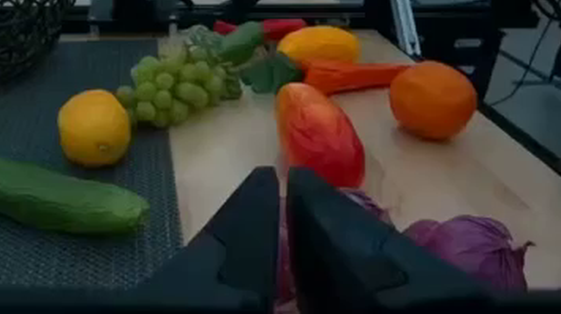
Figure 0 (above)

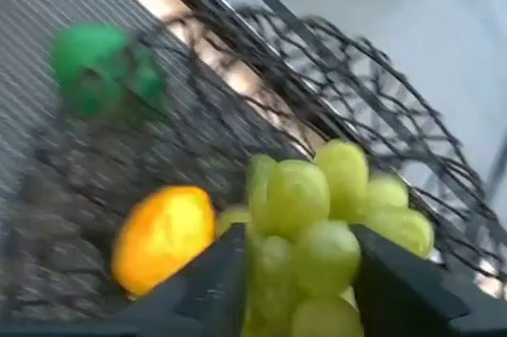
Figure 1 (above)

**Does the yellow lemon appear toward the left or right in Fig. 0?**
Left

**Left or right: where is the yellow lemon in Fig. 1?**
Left

